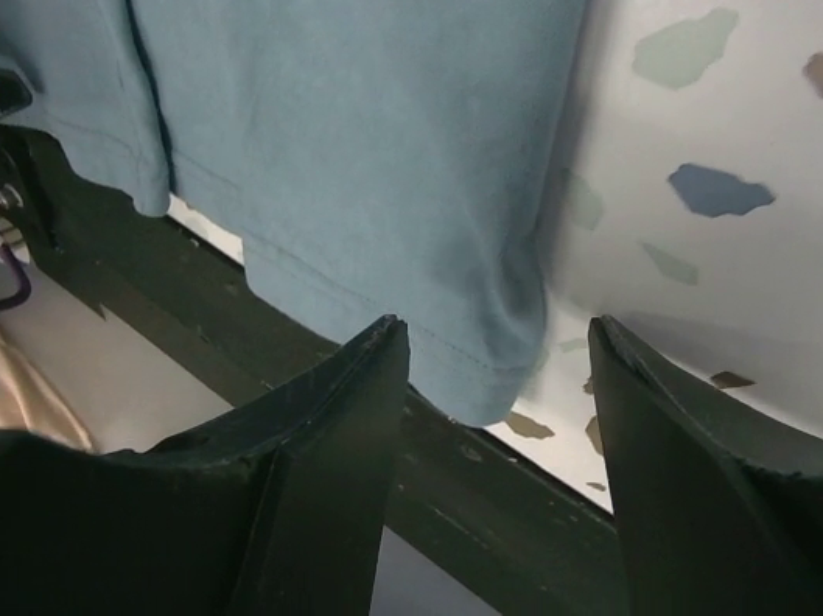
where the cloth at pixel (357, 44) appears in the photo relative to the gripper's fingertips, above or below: Above.
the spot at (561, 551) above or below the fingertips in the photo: Below.
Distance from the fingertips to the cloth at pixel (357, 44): 2.9 inches.
